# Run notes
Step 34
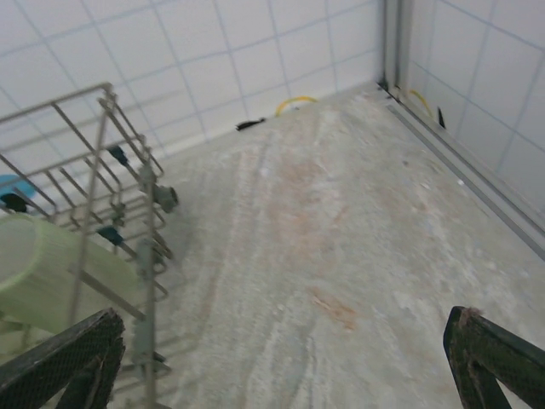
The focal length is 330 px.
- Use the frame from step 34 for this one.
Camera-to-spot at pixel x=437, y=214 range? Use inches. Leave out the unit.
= 13.6
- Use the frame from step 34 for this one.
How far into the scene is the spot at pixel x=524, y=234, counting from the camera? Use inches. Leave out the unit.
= 12.3
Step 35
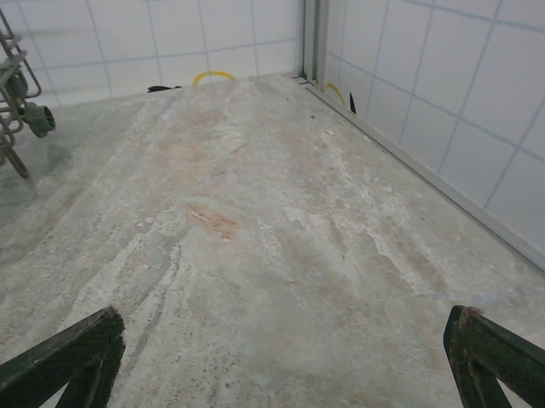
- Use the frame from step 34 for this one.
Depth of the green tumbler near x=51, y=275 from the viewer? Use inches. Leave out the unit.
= 8.7
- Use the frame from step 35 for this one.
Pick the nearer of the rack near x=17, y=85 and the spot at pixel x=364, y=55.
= rack near x=17, y=85
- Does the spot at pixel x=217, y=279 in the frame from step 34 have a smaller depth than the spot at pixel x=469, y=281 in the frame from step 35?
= no
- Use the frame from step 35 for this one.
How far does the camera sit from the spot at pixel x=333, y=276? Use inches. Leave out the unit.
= 8.4
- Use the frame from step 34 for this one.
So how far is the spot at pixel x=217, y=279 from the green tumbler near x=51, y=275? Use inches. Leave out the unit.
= 6.4
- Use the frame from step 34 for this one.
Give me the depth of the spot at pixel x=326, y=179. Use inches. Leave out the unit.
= 16.2
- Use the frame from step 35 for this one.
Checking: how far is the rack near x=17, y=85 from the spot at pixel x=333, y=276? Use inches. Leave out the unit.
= 12.5
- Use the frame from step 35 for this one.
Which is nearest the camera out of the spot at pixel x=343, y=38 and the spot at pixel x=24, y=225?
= spot at pixel x=24, y=225
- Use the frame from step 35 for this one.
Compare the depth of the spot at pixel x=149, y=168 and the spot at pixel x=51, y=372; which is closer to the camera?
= spot at pixel x=51, y=372
